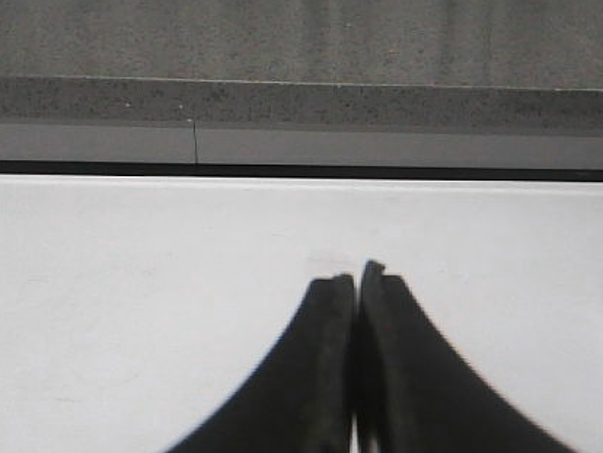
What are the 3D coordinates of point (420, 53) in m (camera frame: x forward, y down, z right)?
(0.665, -0.165, 0.113)

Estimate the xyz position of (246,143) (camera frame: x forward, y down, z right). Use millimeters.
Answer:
(647, -75, -49)

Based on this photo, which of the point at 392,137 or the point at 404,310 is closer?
the point at 404,310

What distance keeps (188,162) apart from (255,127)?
0.072m

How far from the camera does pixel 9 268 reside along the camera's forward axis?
1.810 ft

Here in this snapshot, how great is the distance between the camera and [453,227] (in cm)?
59.2

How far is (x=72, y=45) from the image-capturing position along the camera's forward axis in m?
0.666

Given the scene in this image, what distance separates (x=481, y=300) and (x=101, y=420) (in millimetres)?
264

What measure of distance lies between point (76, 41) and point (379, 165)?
30.6cm

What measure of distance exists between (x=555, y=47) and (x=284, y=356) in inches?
26.17

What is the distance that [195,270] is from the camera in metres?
0.550

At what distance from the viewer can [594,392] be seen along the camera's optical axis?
448 mm

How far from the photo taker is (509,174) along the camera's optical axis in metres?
0.653

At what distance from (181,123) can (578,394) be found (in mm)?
389

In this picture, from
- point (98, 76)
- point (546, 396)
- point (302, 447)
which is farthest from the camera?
point (98, 76)

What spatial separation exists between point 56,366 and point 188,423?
0.099 metres

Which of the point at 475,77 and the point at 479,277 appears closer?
the point at 479,277

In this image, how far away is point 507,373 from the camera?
46.2 centimetres

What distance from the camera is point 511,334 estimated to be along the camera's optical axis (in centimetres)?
49.0

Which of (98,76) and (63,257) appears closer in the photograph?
(63,257)

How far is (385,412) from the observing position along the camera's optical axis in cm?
8.6

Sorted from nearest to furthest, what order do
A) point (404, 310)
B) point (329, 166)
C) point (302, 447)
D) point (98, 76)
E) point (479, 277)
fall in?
1. point (302, 447)
2. point (404, 310)
3. point (479, 277)
4. point (98, 76)
5. point (329, 166)

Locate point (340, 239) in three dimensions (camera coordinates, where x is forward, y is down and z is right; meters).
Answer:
(0.581, 0.011, 0.031)
